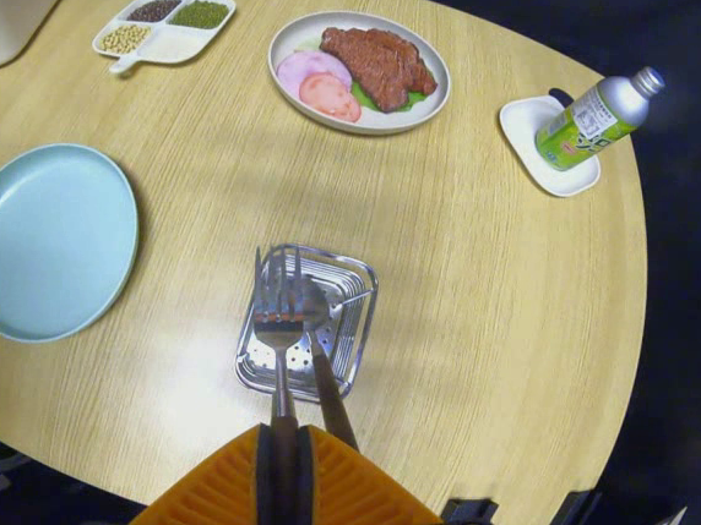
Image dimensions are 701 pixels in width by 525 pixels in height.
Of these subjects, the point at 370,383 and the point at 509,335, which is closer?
the point at 370,383

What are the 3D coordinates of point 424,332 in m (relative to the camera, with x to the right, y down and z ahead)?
(0.067, 0.070, 0.349)

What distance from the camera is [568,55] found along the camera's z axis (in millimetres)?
570

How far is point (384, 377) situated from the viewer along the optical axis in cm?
33.2

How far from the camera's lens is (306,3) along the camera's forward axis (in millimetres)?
427

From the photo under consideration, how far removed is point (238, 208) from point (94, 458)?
0.977 ft

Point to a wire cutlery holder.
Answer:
(349, 331)

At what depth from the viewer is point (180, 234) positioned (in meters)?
0.329

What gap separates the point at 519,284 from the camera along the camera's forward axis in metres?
0.379

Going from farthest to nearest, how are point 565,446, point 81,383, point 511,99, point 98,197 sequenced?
point 511,99, point 565,446, point 98,197, point 81,383

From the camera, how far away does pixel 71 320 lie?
0.281 metres

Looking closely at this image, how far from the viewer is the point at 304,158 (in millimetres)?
368

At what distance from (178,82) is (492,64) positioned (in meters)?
0.396

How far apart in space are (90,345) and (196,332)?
0.329 ft

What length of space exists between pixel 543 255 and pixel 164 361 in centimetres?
38.5

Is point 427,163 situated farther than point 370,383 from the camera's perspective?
Yes

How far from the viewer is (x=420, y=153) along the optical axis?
1.290 feet

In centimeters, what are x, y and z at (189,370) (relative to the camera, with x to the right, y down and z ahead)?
(-13.2, 10.4, 30.4)
